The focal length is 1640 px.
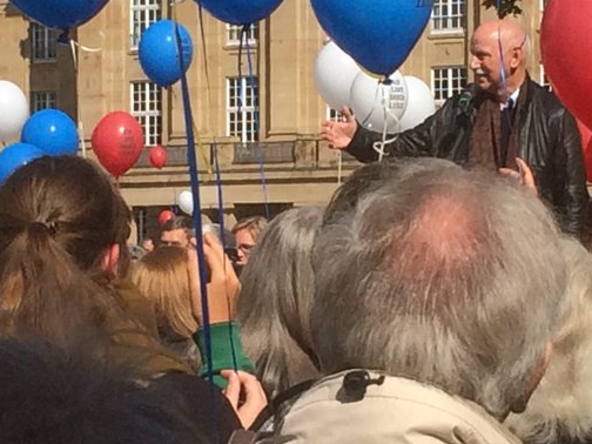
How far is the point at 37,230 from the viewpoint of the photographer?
3417 millimetres

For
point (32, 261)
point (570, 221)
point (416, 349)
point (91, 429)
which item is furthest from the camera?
point (570, 221)

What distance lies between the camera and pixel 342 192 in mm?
2883

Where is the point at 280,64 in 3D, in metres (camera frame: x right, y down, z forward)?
(-0.41, -4.12, 42.77)

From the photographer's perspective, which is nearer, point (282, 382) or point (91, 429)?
point (91, 429)

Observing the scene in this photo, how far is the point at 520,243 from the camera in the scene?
221 cm

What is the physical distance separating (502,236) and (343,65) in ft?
33.3

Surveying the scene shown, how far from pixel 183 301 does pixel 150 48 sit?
9490 millimetres

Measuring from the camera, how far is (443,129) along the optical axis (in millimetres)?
7330

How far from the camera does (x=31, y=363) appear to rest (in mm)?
1115

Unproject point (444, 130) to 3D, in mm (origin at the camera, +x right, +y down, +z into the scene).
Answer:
(665, -407, 7322)

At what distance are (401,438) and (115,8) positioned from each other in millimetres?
46770

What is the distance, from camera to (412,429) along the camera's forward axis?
1.95 metres

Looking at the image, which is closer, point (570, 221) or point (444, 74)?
point (570, 221)

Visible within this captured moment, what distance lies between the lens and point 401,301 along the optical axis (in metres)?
2.15

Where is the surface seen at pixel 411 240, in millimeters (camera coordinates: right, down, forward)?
(154, 24, 2179)

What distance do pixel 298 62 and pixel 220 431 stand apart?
3989 cm

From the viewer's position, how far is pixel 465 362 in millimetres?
2126

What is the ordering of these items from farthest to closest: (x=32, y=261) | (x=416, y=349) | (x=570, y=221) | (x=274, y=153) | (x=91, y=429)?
(x=274, y=153), (x=570, y=221), (x=32, y=261), (x=416, y=349), (x=91, y=429)

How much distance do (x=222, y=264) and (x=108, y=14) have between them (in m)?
44.4

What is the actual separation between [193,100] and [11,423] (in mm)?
43375

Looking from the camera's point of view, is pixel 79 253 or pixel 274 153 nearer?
pixel 79 253

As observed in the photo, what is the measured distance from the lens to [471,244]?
7.13 feet
